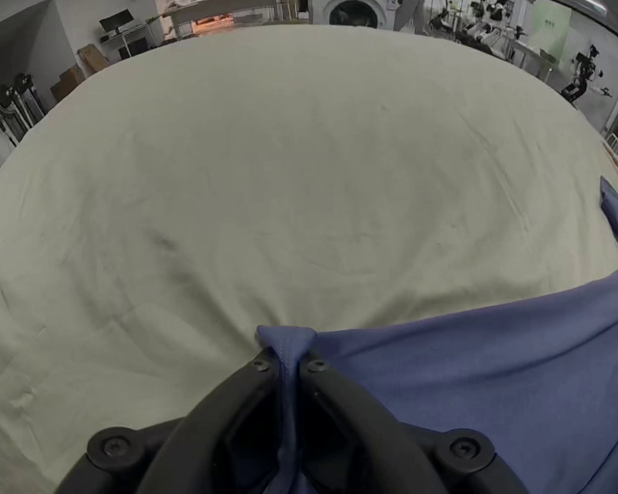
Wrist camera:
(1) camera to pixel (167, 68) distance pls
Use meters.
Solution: 0.341 meters
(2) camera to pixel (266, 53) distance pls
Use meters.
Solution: 0.332 meters
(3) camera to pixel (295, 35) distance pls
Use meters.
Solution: 0.384 meters
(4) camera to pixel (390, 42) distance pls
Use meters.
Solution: 0.380 meters
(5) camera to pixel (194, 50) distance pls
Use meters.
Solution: 0.382 meters
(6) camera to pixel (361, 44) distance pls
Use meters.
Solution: 0.358 meters
